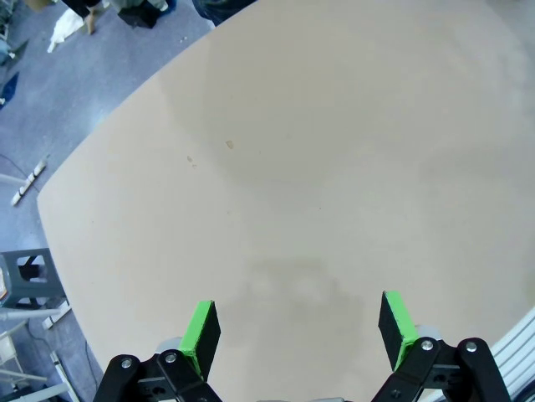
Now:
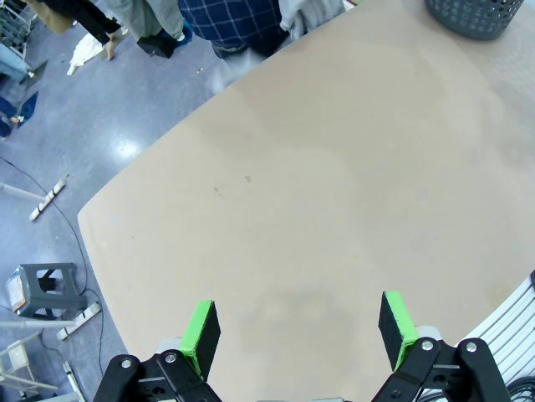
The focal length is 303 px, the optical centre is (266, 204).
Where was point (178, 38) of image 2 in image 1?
[161, 8]
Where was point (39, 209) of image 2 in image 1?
[20, 193]
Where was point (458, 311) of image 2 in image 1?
[490, 311]
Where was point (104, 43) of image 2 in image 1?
[84, 17]
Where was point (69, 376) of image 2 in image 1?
[57, 366]
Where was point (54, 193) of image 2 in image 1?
[35, 175]
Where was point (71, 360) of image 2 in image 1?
[58, 350]
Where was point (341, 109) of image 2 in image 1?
[345, 58]
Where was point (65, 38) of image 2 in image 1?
[46, 15]
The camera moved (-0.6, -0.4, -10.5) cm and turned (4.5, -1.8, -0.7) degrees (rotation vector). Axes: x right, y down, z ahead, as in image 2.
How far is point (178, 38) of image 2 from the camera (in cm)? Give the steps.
In image 1: (161, 8)
Lens distortion: too large to triangulate
Estimated depth ≈ 181.6 cm
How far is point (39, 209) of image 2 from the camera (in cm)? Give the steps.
In image 1: (20, 193)
Lens distortion: too large to triangulate
Estimated depth ≈ 179.5 cm
